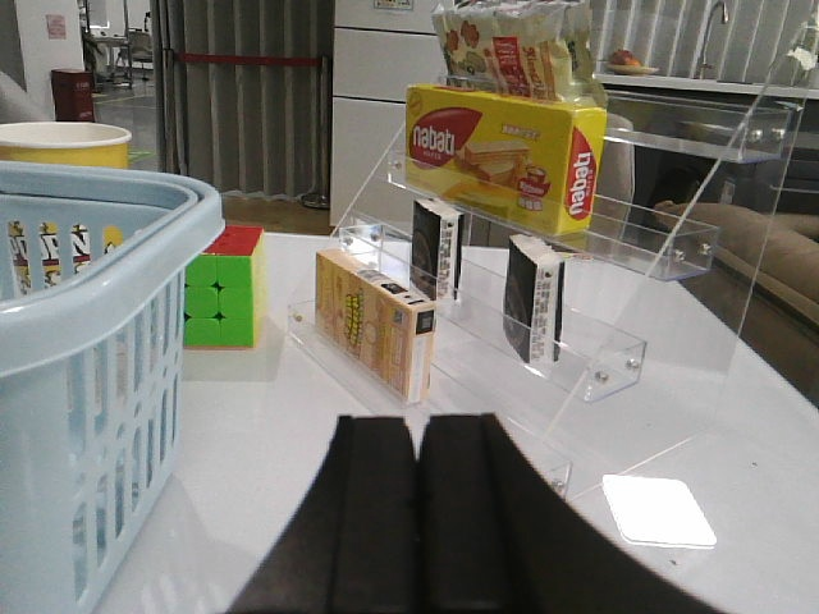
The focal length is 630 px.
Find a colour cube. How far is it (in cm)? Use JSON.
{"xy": [224, 287], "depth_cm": 55.3}
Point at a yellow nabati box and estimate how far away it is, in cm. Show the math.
Position in the image: (506, 141)
Endpoints: (493, 214), (508, 96)
Size in pixels = √((508 - 493)² + (214 - 96)²) = 119 px
True size ≈ 9.1 cm
Distance = focal length × true size / size in pixels = 630 × 9.1 / 119 = 48.2 cm
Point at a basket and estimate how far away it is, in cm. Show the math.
Position in the image: (103, 204)
Endpoints: (112, 169), (112, 580)
Size in pixels = 580 - 169 = 411 px
True size ≈ 22.7 cm
Distance = focal length × true size / size in pixels = 630 × 22.7 / 411 = 34.8 cm
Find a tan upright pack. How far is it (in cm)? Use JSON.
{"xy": [378, 321], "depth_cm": 51.0}
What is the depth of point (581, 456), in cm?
46.2
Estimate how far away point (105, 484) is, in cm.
29.3
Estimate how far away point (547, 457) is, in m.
0.450
